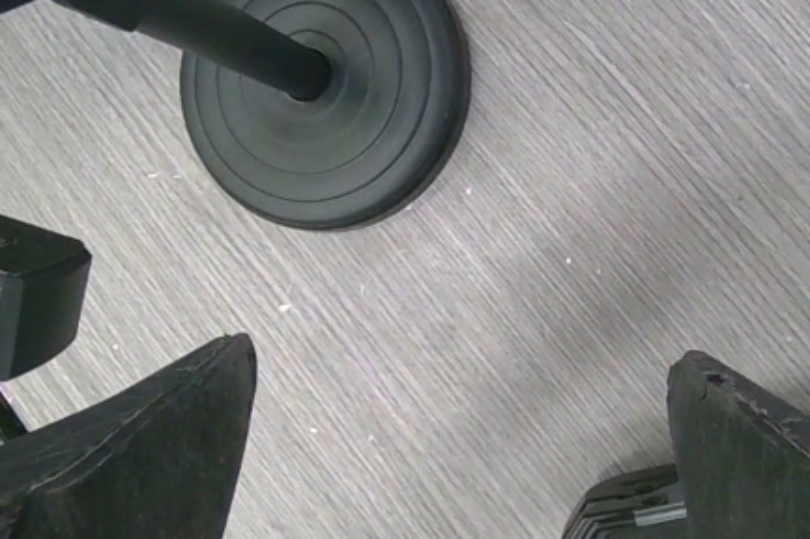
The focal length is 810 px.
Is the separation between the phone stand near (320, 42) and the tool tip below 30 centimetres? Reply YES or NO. YES
